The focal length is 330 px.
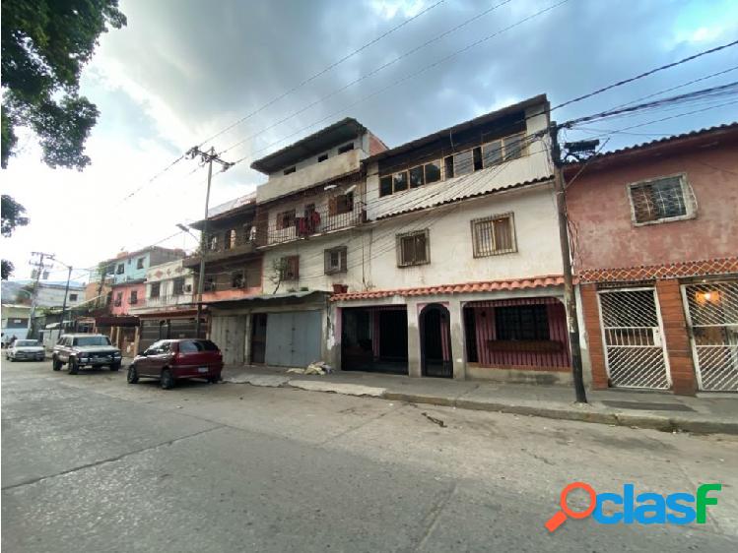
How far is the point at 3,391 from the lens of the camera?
1188cm

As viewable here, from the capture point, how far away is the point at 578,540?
2865mm

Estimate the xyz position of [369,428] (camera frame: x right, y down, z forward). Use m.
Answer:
(0.00, 2.97, 6.52)

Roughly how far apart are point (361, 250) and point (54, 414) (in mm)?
11865

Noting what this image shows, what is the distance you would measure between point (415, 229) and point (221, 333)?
13768 millimetres

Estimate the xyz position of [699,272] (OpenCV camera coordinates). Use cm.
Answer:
(867, -13, 875)

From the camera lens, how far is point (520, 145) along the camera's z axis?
12.5m

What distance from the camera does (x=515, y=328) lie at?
1241cm

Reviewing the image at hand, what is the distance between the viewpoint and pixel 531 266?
38.6 ft

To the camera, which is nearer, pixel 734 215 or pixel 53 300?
pixel 734 215

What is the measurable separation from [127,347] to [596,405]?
1343 inches

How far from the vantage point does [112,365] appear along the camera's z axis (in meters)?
18.1

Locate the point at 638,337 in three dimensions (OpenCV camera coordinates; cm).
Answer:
(789, 179, 974)

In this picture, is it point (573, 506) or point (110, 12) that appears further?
point (110, 12)

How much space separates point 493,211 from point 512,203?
74 centimetres

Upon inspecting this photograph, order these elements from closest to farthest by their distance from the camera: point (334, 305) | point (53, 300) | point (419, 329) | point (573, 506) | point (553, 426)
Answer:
point (573, 506), point (553, 426), point (419, 329), point (334, 305), point (53, 300)

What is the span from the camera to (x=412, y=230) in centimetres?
1475

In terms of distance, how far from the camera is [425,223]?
14.4 m

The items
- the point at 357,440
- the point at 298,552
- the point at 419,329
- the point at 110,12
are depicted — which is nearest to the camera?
the point at 298,552

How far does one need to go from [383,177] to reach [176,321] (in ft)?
58.0

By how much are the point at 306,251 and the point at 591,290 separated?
44.0 ft

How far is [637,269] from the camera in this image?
31.3 ft
